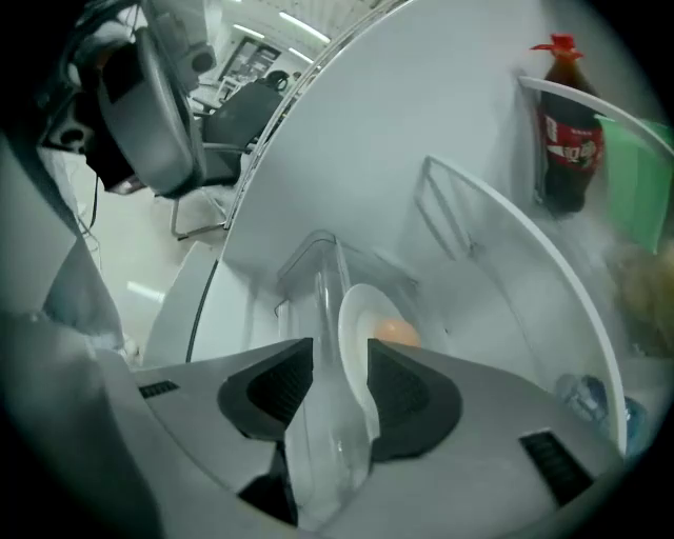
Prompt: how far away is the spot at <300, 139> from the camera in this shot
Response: around 13.1 centimetres

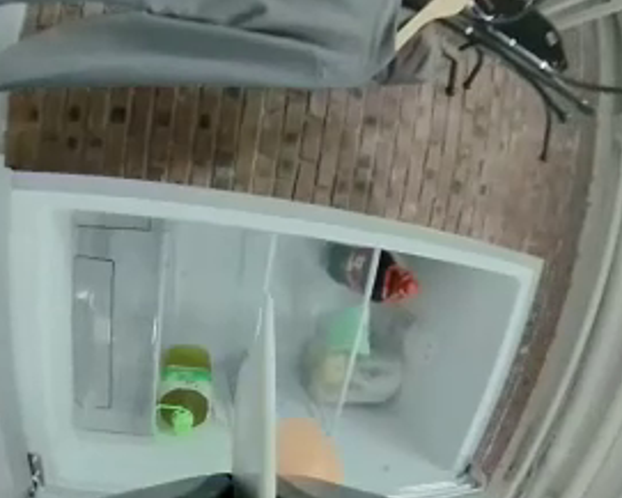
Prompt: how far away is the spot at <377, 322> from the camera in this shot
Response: around 88.0 centimetres

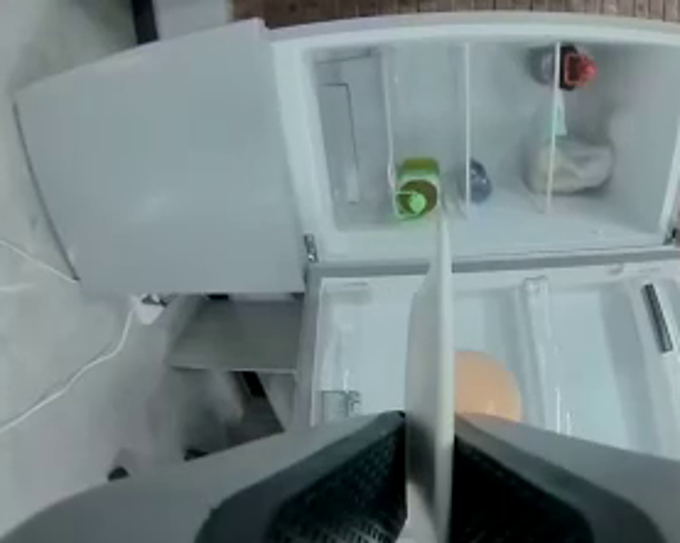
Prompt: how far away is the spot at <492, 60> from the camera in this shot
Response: around 84.7 centimetres

